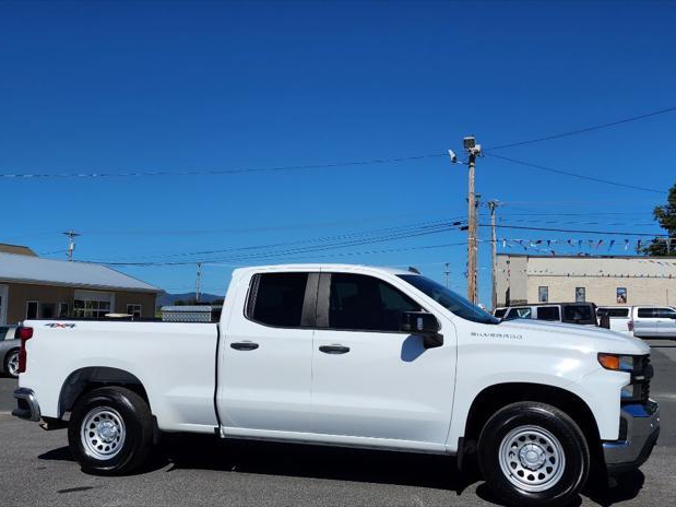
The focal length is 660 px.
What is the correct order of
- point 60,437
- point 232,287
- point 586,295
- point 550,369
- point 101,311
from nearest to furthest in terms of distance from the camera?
1. point 550,369
2. point 232,287
3. point 60,437
4. point 101,311
5. point 586,295

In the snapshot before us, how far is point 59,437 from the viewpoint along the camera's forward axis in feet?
26.6

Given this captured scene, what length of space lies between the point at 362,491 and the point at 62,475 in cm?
283

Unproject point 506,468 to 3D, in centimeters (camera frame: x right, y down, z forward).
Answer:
(133, 170, 528)

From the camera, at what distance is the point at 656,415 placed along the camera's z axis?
5467 mm

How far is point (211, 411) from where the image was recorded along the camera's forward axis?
19.5 ft

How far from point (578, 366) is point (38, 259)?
36201mm

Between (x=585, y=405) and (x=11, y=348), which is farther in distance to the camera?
(x=11, y=348)

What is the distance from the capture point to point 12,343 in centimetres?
1653

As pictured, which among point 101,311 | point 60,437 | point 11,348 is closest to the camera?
point 60,437

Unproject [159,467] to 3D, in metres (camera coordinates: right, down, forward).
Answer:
(-1.75, 2.10, 6.53)

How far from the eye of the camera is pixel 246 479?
609 centimetres

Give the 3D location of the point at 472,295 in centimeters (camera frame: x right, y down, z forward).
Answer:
(585, 183, 2895)

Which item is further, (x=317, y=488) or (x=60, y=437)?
(x=60, y=437)

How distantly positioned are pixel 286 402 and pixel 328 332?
2.29 ft

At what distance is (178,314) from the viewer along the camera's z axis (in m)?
6.38

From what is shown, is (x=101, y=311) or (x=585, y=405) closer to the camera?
(x=585, y=405)

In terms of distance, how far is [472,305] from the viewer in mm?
6284

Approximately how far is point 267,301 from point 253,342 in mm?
421

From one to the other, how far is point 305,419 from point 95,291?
1301 inches

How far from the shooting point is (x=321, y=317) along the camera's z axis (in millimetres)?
5863

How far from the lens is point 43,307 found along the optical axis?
32371mm

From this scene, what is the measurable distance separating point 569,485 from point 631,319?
25.9 m
